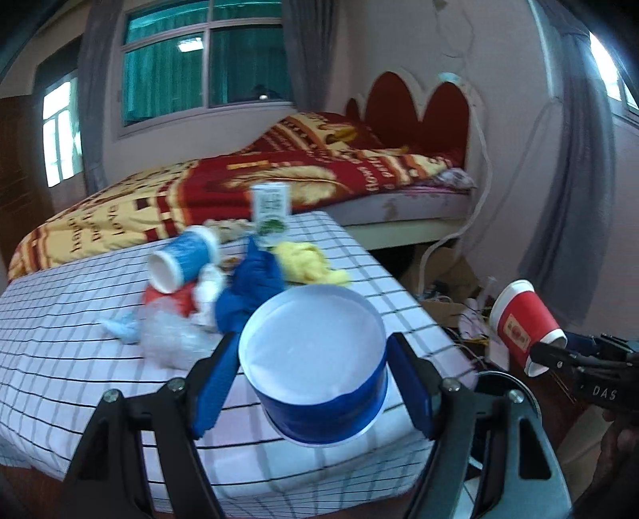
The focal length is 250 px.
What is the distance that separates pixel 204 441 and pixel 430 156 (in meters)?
1.033

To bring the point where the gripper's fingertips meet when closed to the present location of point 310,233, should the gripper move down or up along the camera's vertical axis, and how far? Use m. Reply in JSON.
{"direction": "up", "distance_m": 0.117}

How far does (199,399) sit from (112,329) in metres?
0.283

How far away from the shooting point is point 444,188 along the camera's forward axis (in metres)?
0.794

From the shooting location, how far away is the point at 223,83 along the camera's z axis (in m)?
1.534

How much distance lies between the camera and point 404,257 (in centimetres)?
106.8

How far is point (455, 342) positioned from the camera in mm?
766

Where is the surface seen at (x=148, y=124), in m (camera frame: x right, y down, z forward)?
(-1.385, -1.254, 1.438)

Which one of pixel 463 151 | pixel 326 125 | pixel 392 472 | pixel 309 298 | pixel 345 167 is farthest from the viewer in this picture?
pixel 326 125

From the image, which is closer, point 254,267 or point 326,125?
point 254,267

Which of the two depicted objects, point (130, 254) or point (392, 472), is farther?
point (130, 254)

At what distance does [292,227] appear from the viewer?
0.545 meters

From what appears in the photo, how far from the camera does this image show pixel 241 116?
168.2cm

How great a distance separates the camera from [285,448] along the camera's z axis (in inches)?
6.24

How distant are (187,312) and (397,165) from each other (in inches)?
29.61

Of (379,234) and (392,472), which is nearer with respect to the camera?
(392,472)

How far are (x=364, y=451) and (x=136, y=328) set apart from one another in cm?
29.4

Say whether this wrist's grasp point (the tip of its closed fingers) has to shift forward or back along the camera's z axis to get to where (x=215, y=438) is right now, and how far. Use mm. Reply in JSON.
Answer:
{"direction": "forward", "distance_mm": 31}

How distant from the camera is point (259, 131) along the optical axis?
178.3cm

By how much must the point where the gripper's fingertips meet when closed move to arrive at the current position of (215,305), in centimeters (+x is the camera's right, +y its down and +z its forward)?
(-11.1, 0.4, 13.3)

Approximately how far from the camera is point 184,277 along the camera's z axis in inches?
10.26

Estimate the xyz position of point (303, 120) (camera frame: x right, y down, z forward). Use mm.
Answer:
(-56, -1014, 1410)

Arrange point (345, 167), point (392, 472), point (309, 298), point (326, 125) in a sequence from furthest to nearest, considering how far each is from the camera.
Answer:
point (326, 125) > point (345, 167) > point (392, 472) > point (309, 298)

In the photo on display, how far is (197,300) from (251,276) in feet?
0.244

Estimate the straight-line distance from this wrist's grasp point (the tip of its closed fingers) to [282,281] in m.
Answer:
0.176

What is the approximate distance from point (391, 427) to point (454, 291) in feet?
2.942

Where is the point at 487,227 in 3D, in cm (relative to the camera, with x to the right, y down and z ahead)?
(75.6, -19.3, 83.9)
